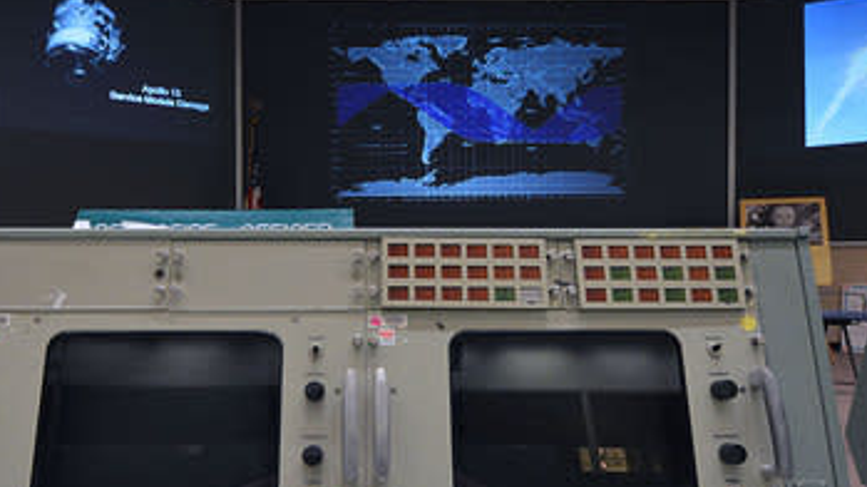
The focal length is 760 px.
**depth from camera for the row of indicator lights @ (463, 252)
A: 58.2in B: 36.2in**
B

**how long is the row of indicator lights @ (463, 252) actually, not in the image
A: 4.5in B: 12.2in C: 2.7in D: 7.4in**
D

